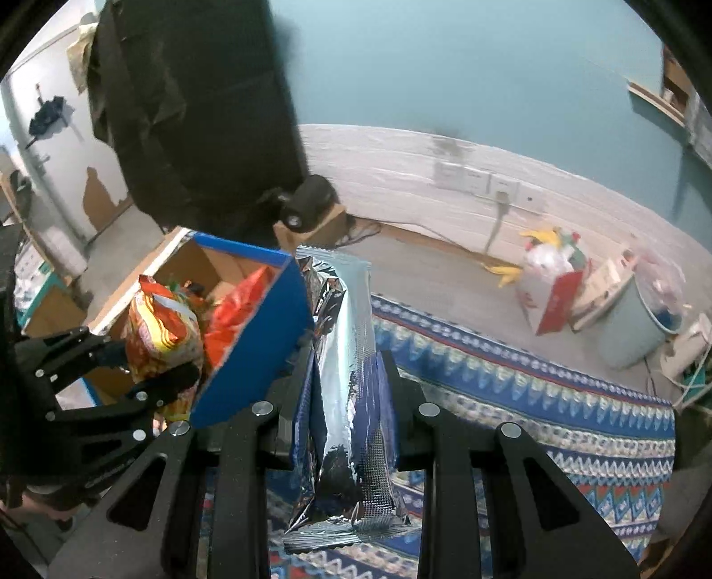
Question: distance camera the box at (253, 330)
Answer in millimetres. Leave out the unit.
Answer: 270

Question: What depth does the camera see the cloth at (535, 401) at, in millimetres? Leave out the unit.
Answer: 268

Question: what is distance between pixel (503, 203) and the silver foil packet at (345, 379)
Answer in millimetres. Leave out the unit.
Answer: 798

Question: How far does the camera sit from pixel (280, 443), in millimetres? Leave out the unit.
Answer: 65

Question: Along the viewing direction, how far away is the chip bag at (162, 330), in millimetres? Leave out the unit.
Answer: 119

